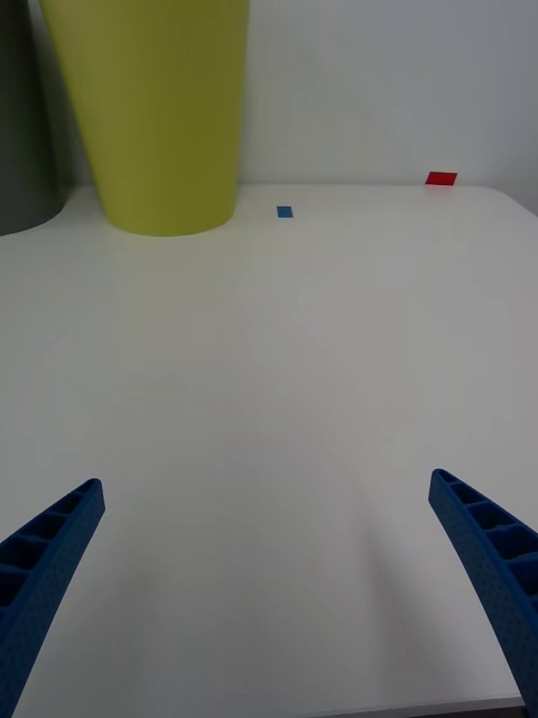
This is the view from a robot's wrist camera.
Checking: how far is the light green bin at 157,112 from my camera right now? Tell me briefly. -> 0.399 m from the camera.
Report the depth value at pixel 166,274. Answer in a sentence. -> That's 0.423 m.
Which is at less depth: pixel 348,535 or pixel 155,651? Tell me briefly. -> Looks like pixel 155,651.
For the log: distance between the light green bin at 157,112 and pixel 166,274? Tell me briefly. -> Close to 0.146 m.
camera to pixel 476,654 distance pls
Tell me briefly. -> Close to 0.181 m.
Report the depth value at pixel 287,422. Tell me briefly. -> Looks like 0.280 m.
